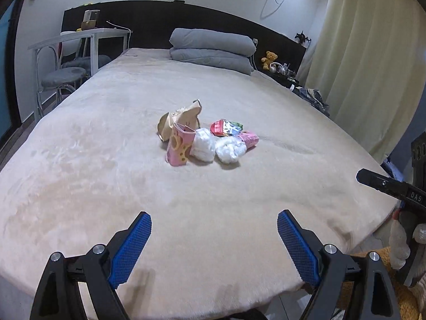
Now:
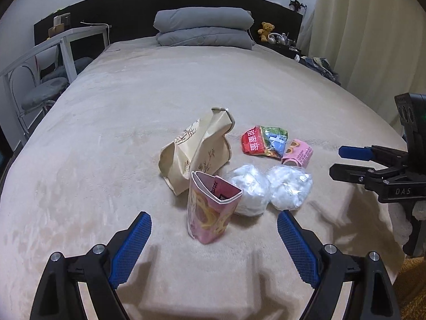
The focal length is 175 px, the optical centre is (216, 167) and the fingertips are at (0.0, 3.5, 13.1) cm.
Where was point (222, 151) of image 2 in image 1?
[194, 125]
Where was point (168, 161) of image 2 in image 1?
[163, 123]
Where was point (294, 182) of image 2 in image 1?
[233, 144]
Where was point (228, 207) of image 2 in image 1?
[187, 137]
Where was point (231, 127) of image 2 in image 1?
[200, 110]
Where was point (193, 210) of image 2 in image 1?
[171, 141]
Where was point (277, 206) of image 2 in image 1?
[221, 158]
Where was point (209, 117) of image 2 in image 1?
[189, 104]
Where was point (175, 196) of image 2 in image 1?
[163, 142]
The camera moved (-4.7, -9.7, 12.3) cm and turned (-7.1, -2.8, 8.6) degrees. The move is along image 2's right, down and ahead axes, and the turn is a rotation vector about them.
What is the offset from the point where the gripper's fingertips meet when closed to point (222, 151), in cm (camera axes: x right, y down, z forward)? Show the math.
In image 1: (194, 125)
Lens distortion: small
Without the rotation = (194, 125) rotated by (7.1, 2.8, -8.6) degrees = (194, 105)
Parallax in y = 105 - 151 = -46 px
Pixels from centre = 105 - 167 = -62 px
Depth = (focal length * move down - pixels from centre * move ahead) / parallax = (175 * (-9.7) - (-62) * 12.3) / (-46) = (-1697.5 - (-762.6)) / (-46) = -934.9 / (-46) = 20.3 cm
Right of the camera = (x - centre x) * depth / focal length = (222 - 216) * 20.3 / 175 = 0.7 cm
Down from the camera = (y - centre y) * depth / focal length = (151 - 167) * 20.3 / 175 = -1.9 cm
From the fingertips = (right, down, depth) - fingertips = (0.7, -1.9, 20.3) - (0.0, 3.5, 13.1) = (0.7, -5.4, 7.2) cm
Between the fingers? no
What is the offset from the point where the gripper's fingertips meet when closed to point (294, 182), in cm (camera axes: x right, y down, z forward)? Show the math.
In image 1: (233, 144)
Lens distortion: small
Without the rotation = (233, 144) rotated by (7.1, 2.8, -8.6) degrees = (237, 118)
Parallax in y = 118 - 182 = -64 px
Pixels from centre = 118 - 167 = -49 px
Depth = (focal length * move down - pixels from centre * move ahead) / parallax = (175 * (-9.7) - (-49) * 12.3) / (-64) = (-1697.5 - (-602.7)) / (-64) = -1094.8 / (-64) = 17.1 cm
Right of the camera ≈ 8.4 cm
Down from the camera ≈ 1.6 cm
From the fingertips = (right, down, depth) - fingertips = (8.4, 1.6, 17.1) - (0.0, 3.5, 13.1) = (8.4, -1.9, 4.0) cm
Between the fingers? no
